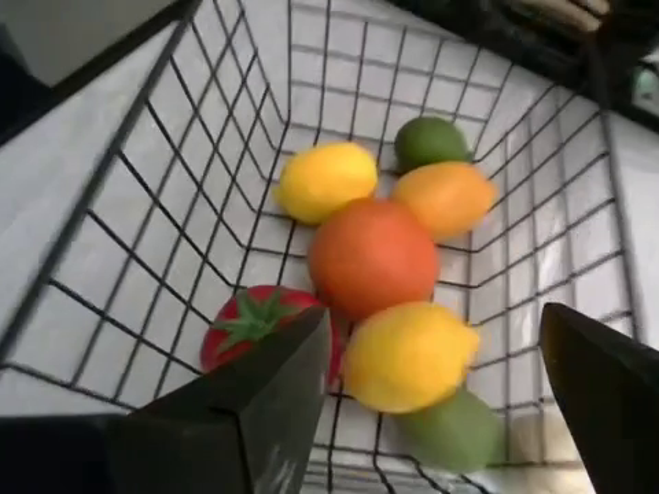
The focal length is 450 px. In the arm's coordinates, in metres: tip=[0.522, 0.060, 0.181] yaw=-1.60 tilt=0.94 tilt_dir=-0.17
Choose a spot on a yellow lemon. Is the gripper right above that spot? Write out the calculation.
Yellow lemon: pixel (411, 356)
Where the gripper would land: (357, 439)
Error right in the image: about 0.012 m
Error up in the image: about 0.021 m
Image right, in the arm's axes = (cos(yaw), sin(yaw)) = (cos(-1.60), sin(-1.60)) = (-0.029, -1.000)
Image up, in the arm's axes = (-sin(yaw), cos(yaw)) = (1.000, -0.029)
Move = error right * image right + error up * image up = 0.012 * (-0.029, -1.000) + 0.021 * (1.000, -0.029) = (0.021, -0.013) m
Target = tip + move = (0.522, 0.060) + (0.021, -0.013) = (0.543, 0.047) m
Distance to move = sqrt(0.021^2 + (-0.013)^2) = 0.025 m
Lined up (within 0.02 m)? 0.025 >= 0.02, so no
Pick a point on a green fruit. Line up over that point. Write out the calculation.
Green fruit: pixel (452, 426)
Where the gripper would land: (357, 439)
Error right in the image: about 0.041 m
Error up in the image: about 0.000 m
Image right, in the arm's axes = (cos(yaw), sin(yaw)) = (cos(-1.60), sin(-1.60)) = (-0.029, -1.000)
Image up, in the arm's axes = (-sin(yaw), cos(yaw)) = (1.000, -0.029)
Move = error right * image right + error up * image up = 0.041 * (-0.029, -1.000) + 0.000 * (1.000, -0.029) = (-0.001, -0.041) m
Target = tip + move = (0.522, 0.060) + (-0.001, -0.041) = (0.521, 0.019) m
Distance to move = sqrt((-0.001)^2 + (-0.041)^2) = 0.041 m
Lined up already (within 0.02 m)? 0.041 >= 0.02, so no
